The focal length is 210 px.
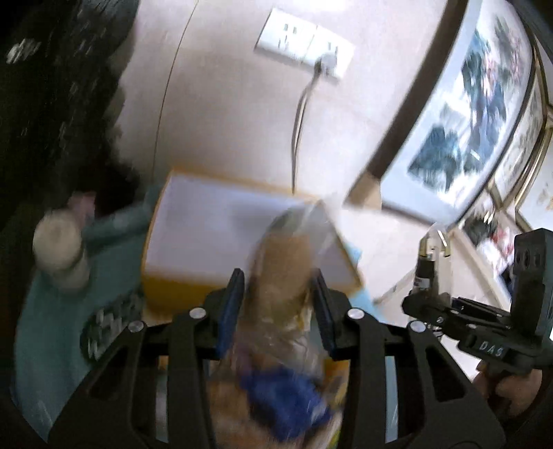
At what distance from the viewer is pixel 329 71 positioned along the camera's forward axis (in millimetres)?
316

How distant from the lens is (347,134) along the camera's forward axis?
42.2 centimetres

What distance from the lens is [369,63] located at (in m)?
0.313

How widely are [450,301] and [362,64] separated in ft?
1.389

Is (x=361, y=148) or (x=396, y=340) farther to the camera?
(x=361, y=148)

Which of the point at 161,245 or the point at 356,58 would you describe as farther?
the point at 356,58

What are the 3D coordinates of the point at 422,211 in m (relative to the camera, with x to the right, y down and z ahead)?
(0.508, -0.029, 0.608)

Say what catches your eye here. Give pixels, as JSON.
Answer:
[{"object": "teal-covered bench", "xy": [52, 327]}]

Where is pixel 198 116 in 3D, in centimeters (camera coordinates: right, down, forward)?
(-14.4, -19.3, 34.6)

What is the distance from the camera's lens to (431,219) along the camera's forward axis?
2.152 feet

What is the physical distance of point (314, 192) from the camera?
0.516 meters

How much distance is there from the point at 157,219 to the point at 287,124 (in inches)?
11.57

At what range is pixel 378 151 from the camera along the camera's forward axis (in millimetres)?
452

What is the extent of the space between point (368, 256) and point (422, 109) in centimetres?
58.2

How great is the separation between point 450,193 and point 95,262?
3.312 ft

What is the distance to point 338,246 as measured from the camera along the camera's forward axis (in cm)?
38.9

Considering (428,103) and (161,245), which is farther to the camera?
(428,103)

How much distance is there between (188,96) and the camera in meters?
0.316
